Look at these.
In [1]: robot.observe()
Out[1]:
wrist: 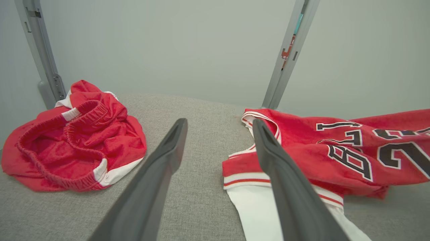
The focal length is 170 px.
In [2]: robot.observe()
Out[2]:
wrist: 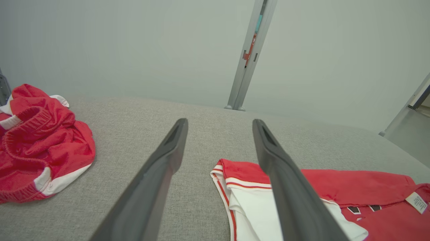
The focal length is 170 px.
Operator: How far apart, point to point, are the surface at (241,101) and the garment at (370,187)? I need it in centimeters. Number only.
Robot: 57.6
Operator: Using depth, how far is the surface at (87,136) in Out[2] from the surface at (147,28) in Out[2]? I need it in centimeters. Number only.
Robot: 51.3
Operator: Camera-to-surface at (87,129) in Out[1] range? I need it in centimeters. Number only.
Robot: 22.8
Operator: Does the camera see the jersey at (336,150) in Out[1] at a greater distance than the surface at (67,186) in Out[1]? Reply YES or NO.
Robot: YES
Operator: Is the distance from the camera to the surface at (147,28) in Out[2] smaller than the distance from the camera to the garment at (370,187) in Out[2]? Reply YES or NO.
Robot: NO
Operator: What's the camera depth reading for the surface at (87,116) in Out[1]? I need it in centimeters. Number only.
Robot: 21.9
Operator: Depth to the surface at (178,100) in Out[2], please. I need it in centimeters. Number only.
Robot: 76.2
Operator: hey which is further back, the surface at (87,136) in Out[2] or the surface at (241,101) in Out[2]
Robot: surface at (241,101) in Out[2]
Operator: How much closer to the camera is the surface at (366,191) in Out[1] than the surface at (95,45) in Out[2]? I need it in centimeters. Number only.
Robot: 40.3
